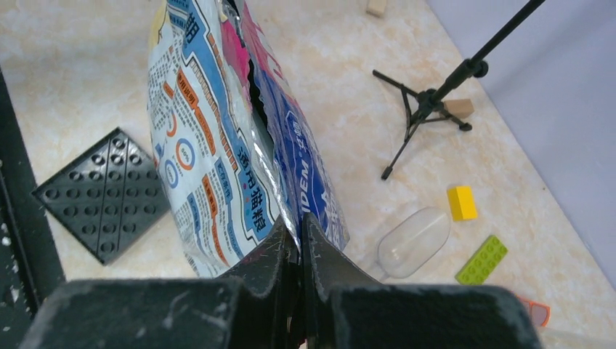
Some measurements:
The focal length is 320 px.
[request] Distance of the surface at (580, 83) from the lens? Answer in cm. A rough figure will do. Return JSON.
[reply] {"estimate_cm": 44}
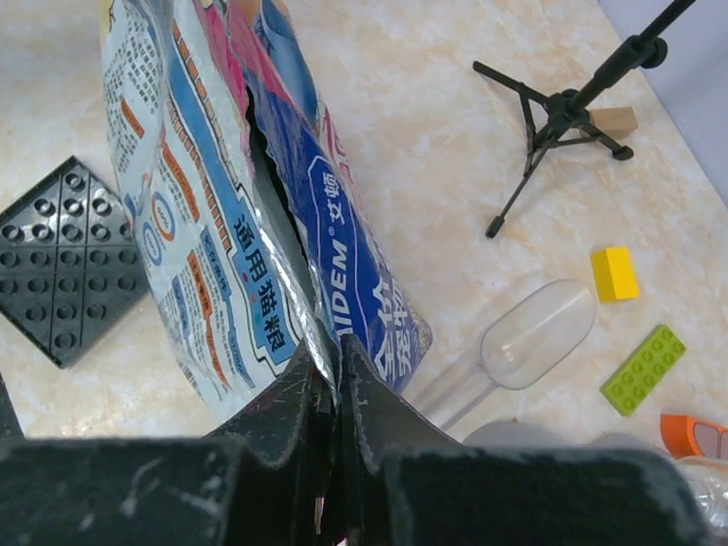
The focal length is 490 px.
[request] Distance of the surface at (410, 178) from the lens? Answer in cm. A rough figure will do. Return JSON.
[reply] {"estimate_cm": 48}
